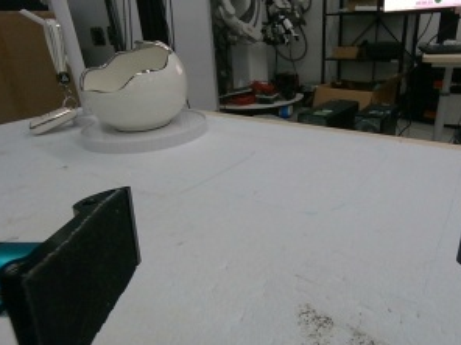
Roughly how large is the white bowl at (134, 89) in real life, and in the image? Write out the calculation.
Physical span ≈ 12.3 cm
Edges: (93, 113), (182, 68)
Span in pixels = √((182 − 93)² + (113 − 68)²) = 100 px
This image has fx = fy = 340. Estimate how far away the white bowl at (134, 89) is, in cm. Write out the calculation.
Distance from the camera = focal length × physical span / span in pixels = 340 × 12.3 / 100 = 41.8 cm
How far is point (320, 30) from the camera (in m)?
3.002
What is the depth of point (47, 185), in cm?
33.1
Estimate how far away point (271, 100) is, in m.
2.983
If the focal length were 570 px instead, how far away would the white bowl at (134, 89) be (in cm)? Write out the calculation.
Distance from the camera = focal length × physical span / span in pixels = 570 × 12.3 / 100 = 70.1 cm
